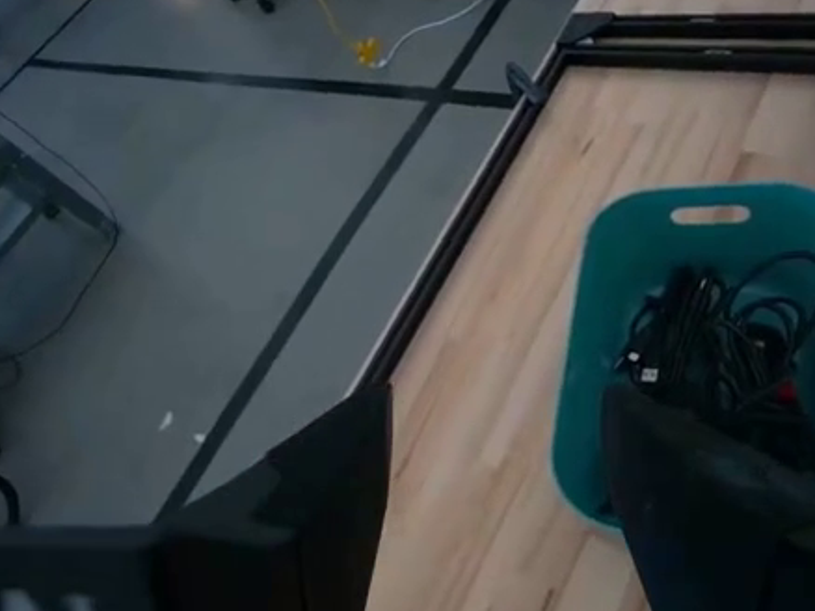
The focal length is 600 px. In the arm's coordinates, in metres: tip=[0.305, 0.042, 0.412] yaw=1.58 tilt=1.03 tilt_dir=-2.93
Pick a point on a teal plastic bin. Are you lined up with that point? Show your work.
Teal plastic bin: at (585, 375)
Going straight down, the gripper lands: below the image
Offset right in the image ≈ -0.013 m
Offset up in the image ≈ 0.205 m
Image right, in the arm's axes = (cos(yaw), sin(yaw)) = (cos(1.58), sin(1.58)) = (-0.009, 1.000)
Image up, in the arm's axes = (-sin(yaw), cos(yaw)) = (-1.000, -0.009)
Move = offset right × image right + offset up × image up = -0.013 × (-0.009, 1.000) + 0.205 × (-1.000, -0.009) = (-0.205, -0.015) m
New position = tip + move = (0.305, 0.042) + (-0.205, -0.015) = (0.100, 0.027) m
Length of the move = √((-0.205)² + (-0.015)²) = 0.206 m
Lined up (within 0.02 m)? 0.206 ≥ 0.02, so no
